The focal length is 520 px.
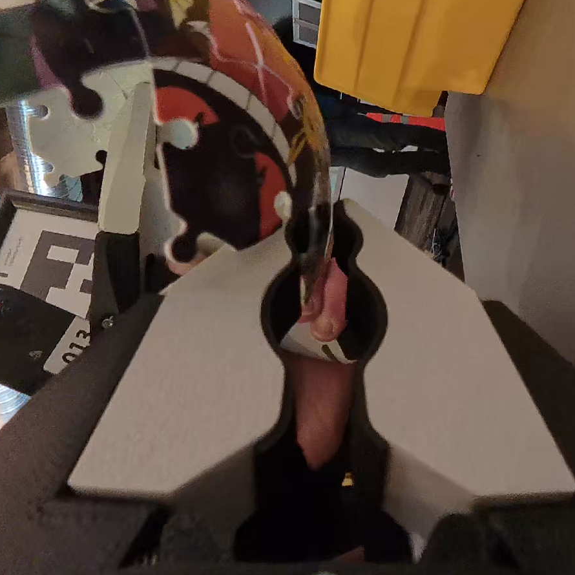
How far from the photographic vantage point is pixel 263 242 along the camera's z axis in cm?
11.1

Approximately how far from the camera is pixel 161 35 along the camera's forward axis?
0.092 m

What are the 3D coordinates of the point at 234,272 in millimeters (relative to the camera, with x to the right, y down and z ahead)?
(-10, -3, 102)

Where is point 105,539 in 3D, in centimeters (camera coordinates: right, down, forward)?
(-2.0, 2.8, 6.3)

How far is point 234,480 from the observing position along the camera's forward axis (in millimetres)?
70

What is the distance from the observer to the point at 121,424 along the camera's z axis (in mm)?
75

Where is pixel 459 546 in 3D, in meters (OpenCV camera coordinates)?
(0.019, 0.028, 0.059)

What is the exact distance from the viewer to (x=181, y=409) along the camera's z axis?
77 mm

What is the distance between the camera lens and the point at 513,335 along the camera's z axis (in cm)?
8.6

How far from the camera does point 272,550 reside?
0.850ft

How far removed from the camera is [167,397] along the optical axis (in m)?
0.078

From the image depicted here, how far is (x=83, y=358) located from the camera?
8.6 centimetres
